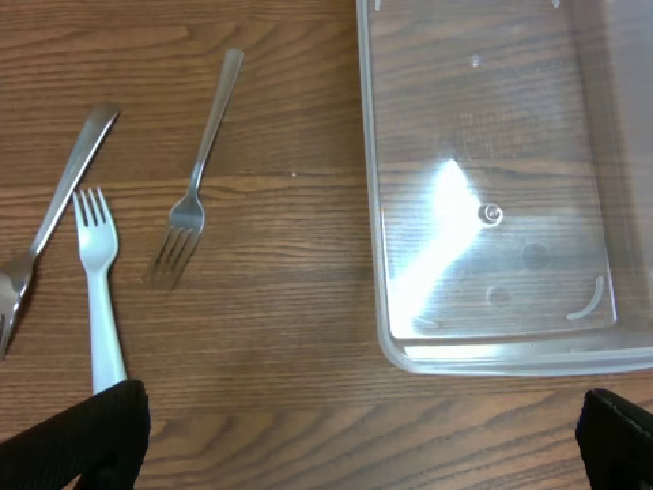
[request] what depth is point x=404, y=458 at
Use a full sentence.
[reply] The depth of point x=404, y=458 is 0.275 m.
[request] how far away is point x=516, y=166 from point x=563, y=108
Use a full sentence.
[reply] The vector from point x=563, y=108 to point x=516, y=166 has a length of 0.062 m.
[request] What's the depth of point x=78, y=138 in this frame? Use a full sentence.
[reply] The range from the camera to point x=78, y=138 is 0.327 m.
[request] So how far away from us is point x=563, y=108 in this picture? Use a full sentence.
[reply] Judging by eye, point x=563, y=108 is 0.316 m from the camera.
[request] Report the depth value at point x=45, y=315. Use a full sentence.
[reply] Seen from the camera, point x=45, y=315 lies at a depth of 0.303 m.
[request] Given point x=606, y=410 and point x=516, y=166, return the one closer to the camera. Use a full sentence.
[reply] From the camera's viewpoint, the closer of point x=606, y=410 and point x=516, y=166 is point x=606, y=410.
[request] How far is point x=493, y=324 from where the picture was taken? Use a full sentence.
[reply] The camera depth at point x=493, y=324 is 0.288 m.
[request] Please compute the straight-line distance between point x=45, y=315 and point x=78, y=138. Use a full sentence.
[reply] The Euclidean distance from point x=45, y=315 to point x=78, y=138 measures 0.124 m.
